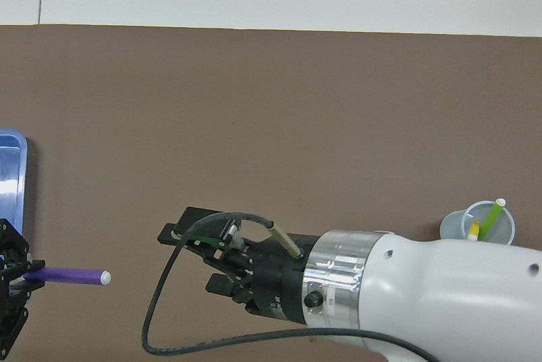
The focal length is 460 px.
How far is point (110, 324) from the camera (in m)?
0.849
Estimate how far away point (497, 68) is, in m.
0.929
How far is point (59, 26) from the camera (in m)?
0.927
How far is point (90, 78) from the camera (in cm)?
92.3
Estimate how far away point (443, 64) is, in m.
0.929
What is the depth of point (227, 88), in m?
0.923
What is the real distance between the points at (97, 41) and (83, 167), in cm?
25.7
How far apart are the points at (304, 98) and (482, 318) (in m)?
0.705
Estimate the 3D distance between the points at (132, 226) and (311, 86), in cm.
44.7
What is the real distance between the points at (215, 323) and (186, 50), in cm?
53.6
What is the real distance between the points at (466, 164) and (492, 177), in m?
0.056
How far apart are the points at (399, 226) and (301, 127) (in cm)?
26.9
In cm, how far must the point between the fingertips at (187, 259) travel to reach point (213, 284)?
4.5
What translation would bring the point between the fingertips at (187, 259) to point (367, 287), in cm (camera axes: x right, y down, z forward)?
14.3, 0.0, -17.7
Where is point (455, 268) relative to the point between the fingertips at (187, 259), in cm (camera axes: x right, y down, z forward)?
19.1, -1.7, -20.6
